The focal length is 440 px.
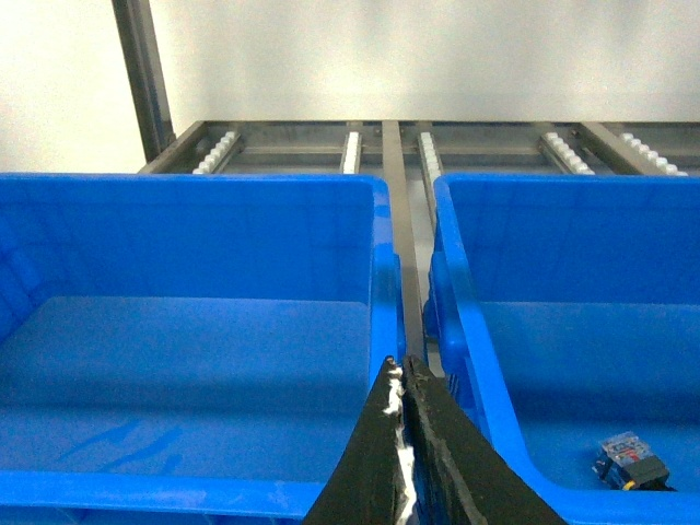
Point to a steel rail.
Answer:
(404,252)

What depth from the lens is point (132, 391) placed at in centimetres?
42.8

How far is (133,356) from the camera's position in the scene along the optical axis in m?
0.459

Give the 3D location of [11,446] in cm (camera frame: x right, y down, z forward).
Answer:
(-30.5, 14.9, 38.3)

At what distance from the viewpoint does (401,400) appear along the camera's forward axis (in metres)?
0.090

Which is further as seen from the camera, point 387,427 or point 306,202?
point 306,202

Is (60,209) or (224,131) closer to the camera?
(60,209)

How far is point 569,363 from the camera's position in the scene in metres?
0.450

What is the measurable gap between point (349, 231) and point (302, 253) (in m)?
0.058

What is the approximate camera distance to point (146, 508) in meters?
0.175

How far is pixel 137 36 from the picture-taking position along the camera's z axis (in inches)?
31.22

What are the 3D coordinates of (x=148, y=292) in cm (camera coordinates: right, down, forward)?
(-25.0, 2.0, 51.7)

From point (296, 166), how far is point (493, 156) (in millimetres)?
456

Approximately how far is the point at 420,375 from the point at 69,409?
1.459 ft

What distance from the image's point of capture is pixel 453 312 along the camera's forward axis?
0.285m

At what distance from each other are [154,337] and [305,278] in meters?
0.174

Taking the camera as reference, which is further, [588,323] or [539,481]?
[588,323]

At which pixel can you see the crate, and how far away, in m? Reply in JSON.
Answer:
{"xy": [198, 329], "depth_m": 0.483}

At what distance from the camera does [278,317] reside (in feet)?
1.616
